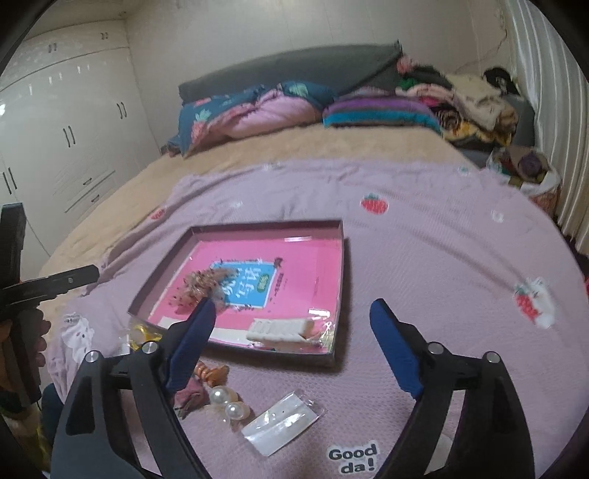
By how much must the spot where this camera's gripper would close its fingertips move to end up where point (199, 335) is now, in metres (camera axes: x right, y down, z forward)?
(-0.044, 0.006, -0.037)

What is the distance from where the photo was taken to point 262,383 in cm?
21.1

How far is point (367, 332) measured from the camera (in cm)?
23.6

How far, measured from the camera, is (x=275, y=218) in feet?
1.48

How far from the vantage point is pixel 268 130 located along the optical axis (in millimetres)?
1199

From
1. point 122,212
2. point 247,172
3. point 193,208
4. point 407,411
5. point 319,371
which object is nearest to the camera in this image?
point 407,411

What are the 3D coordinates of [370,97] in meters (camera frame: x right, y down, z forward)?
(0.412, -0.764, 0.963)

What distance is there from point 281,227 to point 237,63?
223.2cm

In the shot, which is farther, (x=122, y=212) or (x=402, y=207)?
(x=122, y=212)

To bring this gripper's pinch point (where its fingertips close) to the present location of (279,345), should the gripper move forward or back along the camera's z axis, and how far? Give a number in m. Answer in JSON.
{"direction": "forward", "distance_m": 0.087}

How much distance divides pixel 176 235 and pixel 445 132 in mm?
1582

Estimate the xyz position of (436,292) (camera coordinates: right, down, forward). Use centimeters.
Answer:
(18.9, 6.6, 24.9)

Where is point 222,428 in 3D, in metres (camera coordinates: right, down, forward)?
(-0.074, 0.198, 0.171)

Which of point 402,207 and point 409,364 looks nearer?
point 409,364

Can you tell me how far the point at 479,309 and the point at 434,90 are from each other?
1564 millimetres

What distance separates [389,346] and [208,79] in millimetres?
2465

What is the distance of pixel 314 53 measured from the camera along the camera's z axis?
1.46 metres

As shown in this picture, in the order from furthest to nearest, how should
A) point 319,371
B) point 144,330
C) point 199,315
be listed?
point 144,330 > point 319,371 > point 199,315

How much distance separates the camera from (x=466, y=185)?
1.398 ft

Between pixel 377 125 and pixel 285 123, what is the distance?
52.4 cm

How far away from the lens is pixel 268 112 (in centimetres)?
115.3

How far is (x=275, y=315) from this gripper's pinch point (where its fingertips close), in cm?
16.4

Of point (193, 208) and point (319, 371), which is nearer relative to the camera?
point (319, 371)

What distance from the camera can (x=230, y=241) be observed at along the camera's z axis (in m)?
0.43

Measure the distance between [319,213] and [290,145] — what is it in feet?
1.94

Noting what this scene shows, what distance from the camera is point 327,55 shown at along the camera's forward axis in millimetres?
1431

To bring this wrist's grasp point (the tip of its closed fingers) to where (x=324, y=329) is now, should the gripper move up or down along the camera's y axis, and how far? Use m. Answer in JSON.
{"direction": "down", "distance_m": 0.067}
